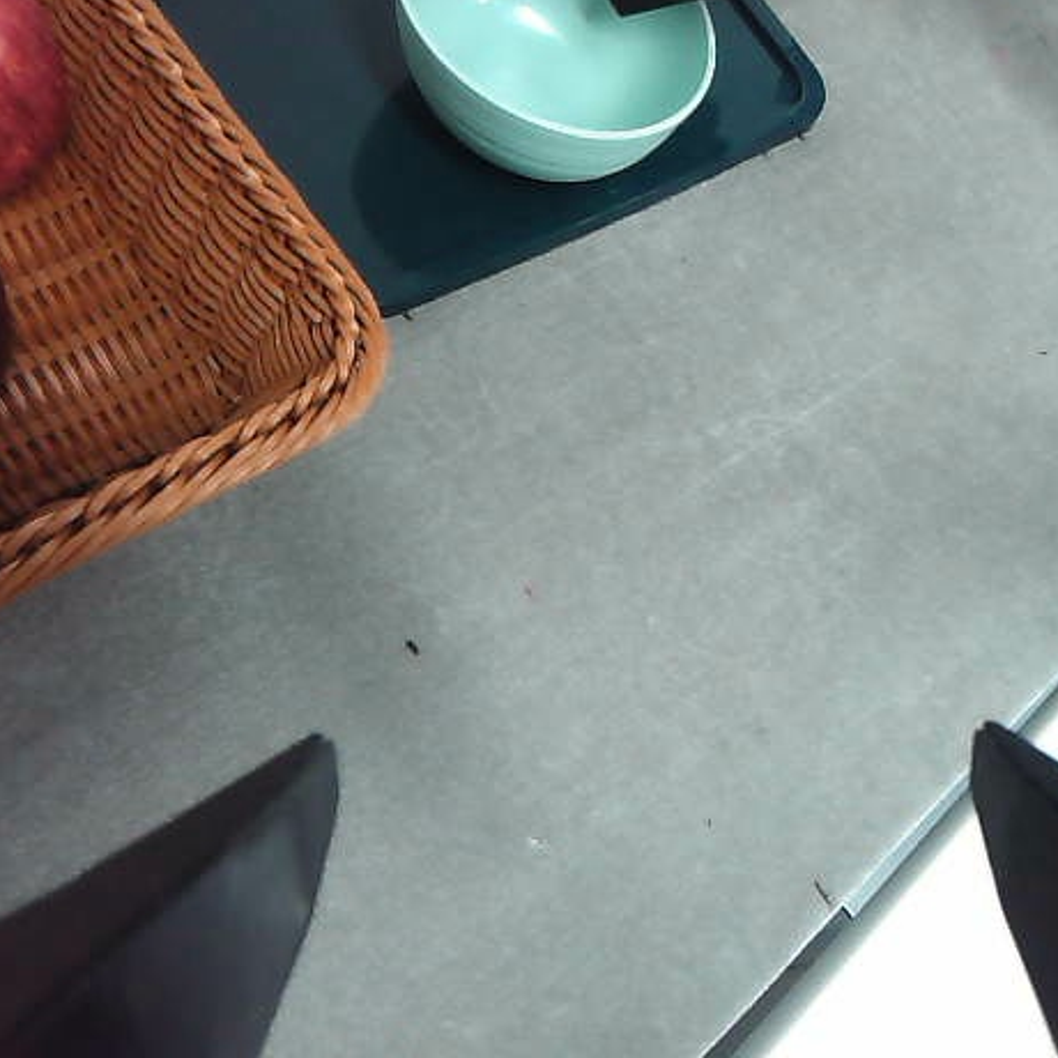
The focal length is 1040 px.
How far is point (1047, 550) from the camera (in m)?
0.445
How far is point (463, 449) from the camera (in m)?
0.366
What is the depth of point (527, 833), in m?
0.326
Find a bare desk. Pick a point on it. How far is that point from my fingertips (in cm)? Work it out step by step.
Where the fingertips would meet: at (667, 758), depth ~ 12.3 cm
Bare desk: at (780, 532), depth ~ 40.1 cm
Ahead = object depth - fingertip depth = 40.1 - 12.3 = 27.8 cm
Right of the fingertips ~ 4.6 cm
Down from the fingertips ~ -2.0 cm
Straight-line distance = sqrt(ahead**2 + right**2 + down**2) = sqrt(27.8**2 + 4.6**2 + (-2.0)**2) = 28.2 cm
